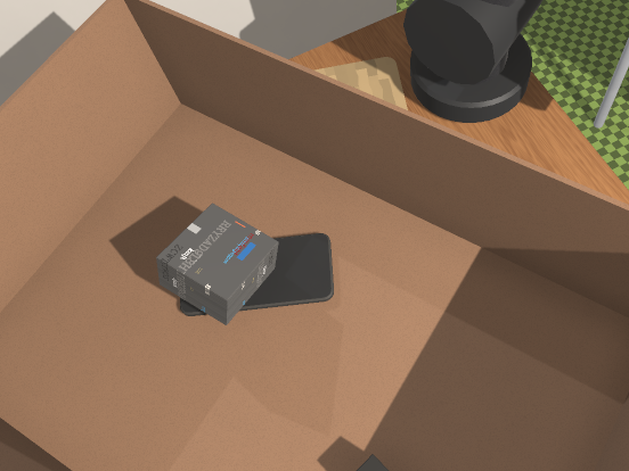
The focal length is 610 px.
Say the depth of the point at (145, 410). (Unit: m) Leave out the unit. 0.599
Say the depth of the point at (169, 274). (Unit: m) Leave out the unit. 0.581
Say the depth of the box @ (217, 263). (Unit: m) Leave out the unit. 0.575
Say the depth of the point at (68, 361). (Unit: m) Leave out the unit. 0.636
Say the depth of the point at (354, 312). (Unit: m) Leave out the unit. 0.610
